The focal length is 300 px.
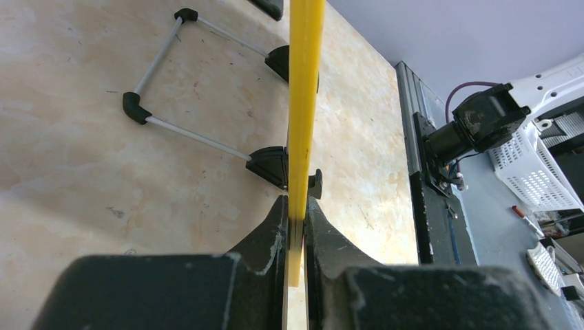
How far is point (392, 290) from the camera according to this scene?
0.033m

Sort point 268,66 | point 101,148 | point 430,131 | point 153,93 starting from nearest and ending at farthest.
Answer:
point 101,148 → point 153,93 → point 268,66 → point 430,131

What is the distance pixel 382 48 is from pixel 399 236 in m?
0.545

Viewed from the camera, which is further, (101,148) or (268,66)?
(268,66)

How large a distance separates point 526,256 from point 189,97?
2.418 feet

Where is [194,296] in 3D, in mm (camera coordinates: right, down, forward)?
(-12, 15, 33)

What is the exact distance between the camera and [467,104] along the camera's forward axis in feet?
1.550

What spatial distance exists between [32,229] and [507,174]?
94.8 centimetres

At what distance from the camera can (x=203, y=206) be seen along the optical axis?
21.2 centimetres

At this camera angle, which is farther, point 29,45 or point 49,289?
point 29,45

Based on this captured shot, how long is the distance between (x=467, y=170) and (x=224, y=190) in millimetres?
613

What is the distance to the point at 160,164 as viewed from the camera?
0.677 ft

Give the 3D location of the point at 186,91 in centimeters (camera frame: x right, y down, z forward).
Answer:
(-9.4, -6.3, 25.3)

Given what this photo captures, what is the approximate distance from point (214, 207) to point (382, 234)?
20.5 centimetres

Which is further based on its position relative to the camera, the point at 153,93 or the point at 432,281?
the point at 153,93

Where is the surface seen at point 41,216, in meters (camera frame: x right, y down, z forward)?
(-0.131, 0.027, 0.150)

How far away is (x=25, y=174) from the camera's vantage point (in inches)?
6.09

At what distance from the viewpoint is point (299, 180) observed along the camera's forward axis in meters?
0.096

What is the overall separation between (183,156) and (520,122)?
1.581ft

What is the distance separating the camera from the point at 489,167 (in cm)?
79.9

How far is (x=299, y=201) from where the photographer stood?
0.343 feet

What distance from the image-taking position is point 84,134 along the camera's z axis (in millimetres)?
183

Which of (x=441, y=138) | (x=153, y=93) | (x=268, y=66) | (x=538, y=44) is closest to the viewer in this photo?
(x=153, y=93)
